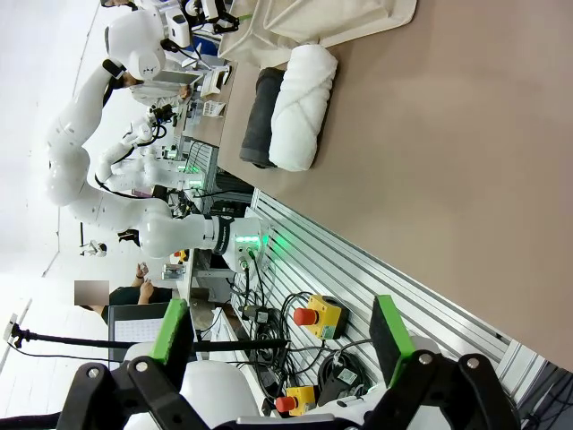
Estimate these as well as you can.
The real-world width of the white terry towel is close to 8.3 cm.
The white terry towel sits 50.9 cm from the camera.
